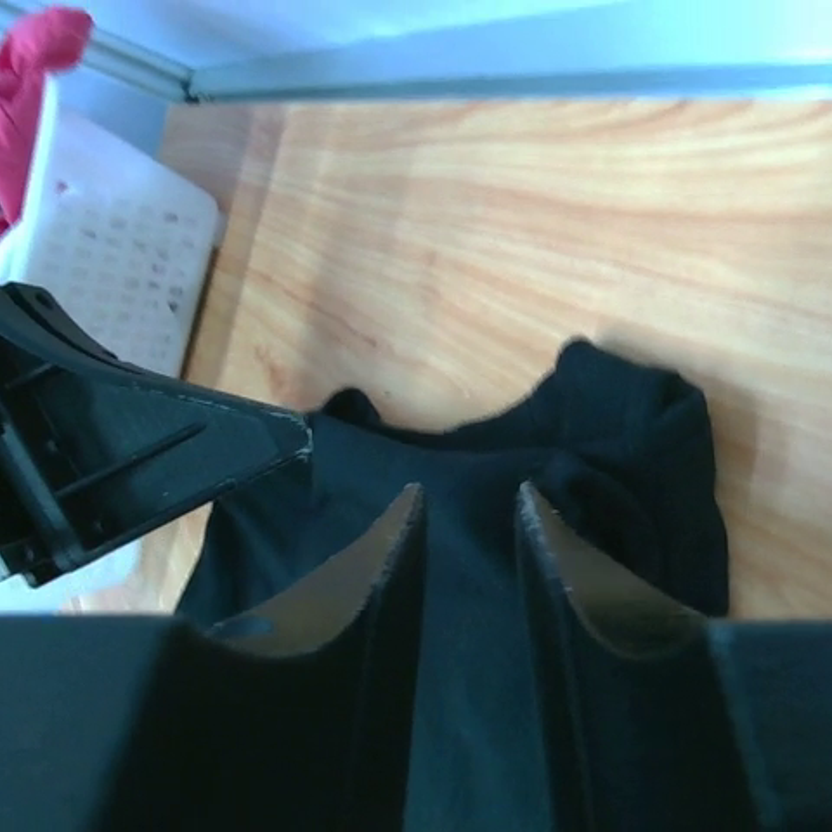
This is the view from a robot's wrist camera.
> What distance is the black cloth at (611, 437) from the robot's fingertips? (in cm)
3.6 cm, roughly.
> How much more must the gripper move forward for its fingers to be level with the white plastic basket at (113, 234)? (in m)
That'd be 0.234 m.
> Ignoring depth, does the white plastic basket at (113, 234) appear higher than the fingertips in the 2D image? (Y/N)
Y.
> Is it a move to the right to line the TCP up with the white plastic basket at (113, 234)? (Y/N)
N
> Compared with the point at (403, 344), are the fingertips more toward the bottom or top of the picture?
The fingertips are nearer the bottom of the picture than the point at (403, 344).
